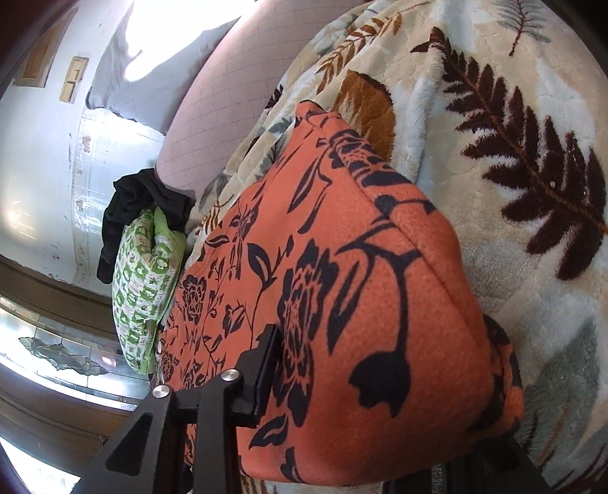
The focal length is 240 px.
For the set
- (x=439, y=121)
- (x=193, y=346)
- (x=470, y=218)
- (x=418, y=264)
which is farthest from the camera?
(x=193, y=346)

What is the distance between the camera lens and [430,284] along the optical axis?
5.9 centimetres

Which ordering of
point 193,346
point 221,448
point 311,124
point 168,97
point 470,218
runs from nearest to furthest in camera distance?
point 221,448 → point 470,218 → point 311,124 → point 193,346 → point 168,97

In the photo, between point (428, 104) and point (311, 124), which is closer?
point (428, 104)

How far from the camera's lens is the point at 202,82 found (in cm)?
36.3

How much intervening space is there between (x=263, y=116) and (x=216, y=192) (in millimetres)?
180

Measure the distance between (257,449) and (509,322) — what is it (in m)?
0.137

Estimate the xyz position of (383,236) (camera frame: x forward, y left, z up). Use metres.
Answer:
(0.076, -0.027, 0.004)

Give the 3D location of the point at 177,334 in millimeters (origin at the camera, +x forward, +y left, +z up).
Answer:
(348, 222, -147)

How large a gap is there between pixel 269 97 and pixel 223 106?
0.290 feet

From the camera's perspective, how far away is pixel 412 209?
7.5 cm

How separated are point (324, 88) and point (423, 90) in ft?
0.559

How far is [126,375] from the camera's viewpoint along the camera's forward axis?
79.5 cm

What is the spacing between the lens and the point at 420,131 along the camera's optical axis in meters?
0.116

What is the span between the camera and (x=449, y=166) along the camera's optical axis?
0.101 m

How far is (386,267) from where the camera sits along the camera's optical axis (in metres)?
0.072

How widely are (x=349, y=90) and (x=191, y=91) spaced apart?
1.285 ft

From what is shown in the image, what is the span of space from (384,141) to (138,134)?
0.814m

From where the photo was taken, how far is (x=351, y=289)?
8.0cm

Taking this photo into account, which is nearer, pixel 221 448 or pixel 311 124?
pixel 221 448

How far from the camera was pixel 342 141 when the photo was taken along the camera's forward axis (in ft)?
0.393

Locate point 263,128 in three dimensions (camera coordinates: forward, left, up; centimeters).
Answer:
(36.3, 6.9, 20.3)
